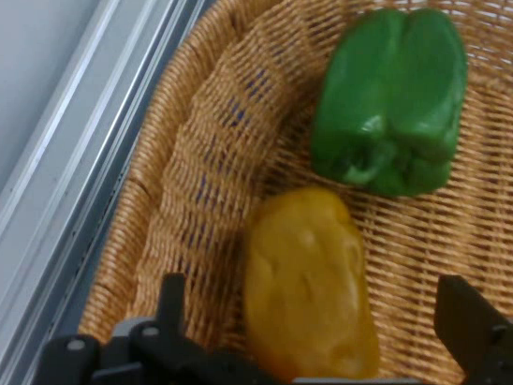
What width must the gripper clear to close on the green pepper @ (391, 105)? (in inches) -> Roughly 2 in.
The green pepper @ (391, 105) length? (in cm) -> I'd guess 9 cm.
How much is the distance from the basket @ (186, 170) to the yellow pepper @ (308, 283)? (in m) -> My estimate is 0.09 m.
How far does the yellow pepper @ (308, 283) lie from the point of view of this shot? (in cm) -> Approximately 24 cm.
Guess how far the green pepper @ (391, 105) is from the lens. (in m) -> Close to 0.24 m.
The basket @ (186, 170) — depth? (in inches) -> 11 in.
